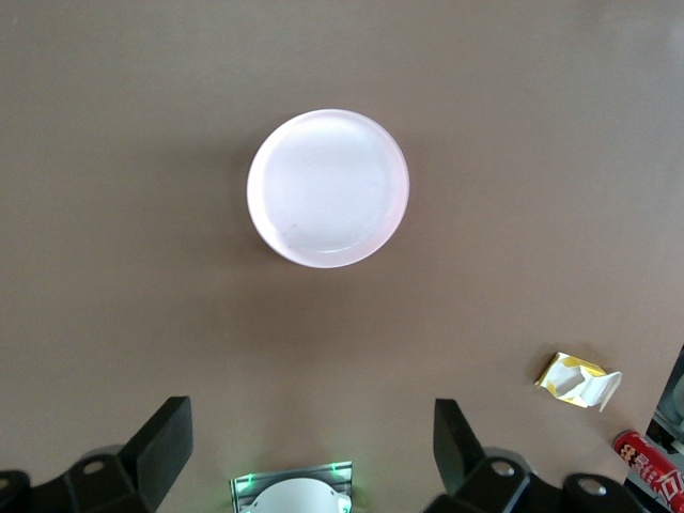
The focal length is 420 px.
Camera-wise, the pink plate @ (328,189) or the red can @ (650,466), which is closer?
The pink plate is in front.
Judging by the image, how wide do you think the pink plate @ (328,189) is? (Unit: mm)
Maybe 187mm.
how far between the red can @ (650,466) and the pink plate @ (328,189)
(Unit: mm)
~733mm
